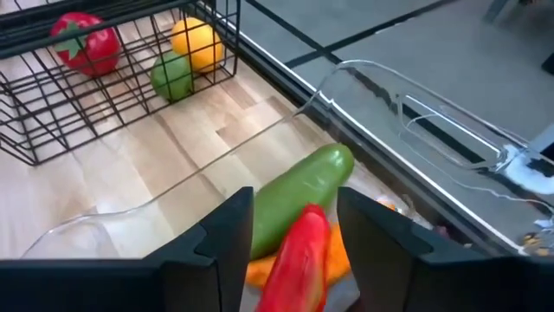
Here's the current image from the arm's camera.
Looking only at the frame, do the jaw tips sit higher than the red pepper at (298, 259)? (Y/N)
Y.
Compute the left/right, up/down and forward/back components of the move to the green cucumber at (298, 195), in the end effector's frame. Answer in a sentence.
Measured from the fingertips in the end effector's frame, the green cucumber at (298, 195) lies 0.006 m right, 0.048 m down and 0.091 m forward.
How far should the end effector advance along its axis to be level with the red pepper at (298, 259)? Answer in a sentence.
Measured along the approach axis, the fingertips are short of the red pepper at (298, 259) by 0.045 m.
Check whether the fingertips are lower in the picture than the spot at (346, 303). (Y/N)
N.
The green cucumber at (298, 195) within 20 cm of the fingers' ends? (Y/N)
Y
